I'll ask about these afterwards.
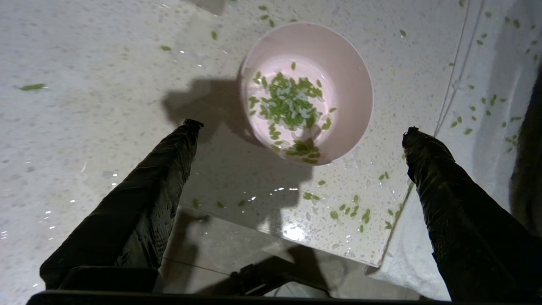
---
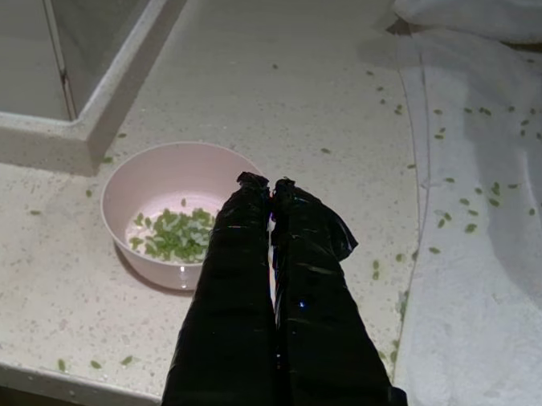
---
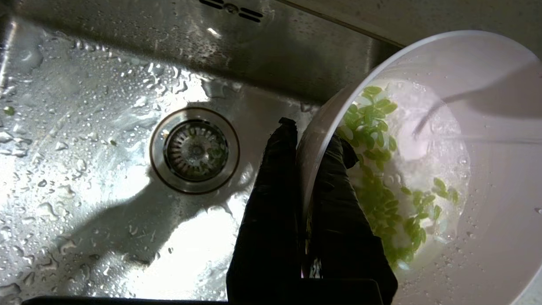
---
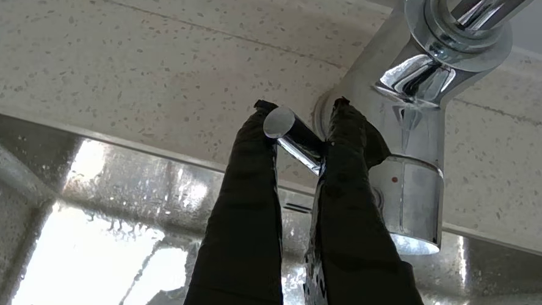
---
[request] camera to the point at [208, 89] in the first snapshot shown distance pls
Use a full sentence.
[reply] The camera is separated from the point at [208, 89] in the first snapshot shown by 27.7 cm.
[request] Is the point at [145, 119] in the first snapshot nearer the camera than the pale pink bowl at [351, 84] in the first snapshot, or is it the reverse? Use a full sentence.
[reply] Looking at the point at [145, 119] in the first snapshot and the pale pink bowl at [351, 84] in the first snapshot, the camera sits closer to the point at [145, 119] in the first snapshot.
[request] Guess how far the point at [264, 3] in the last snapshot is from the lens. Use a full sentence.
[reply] Seen from the camera, the point at [264, 3] in the last snapshot lies at a depth of 27.9 cm.
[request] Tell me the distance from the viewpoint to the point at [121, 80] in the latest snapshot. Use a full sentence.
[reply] From the look of it, the point at [121, 80] in the latest snapshot is 24.2 cm from the camera.
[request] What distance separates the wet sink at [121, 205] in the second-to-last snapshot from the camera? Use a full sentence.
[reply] The z-distance from the camera to the wet sink at [121, 205] in the second-to-last snapshot is 38.6 cm.
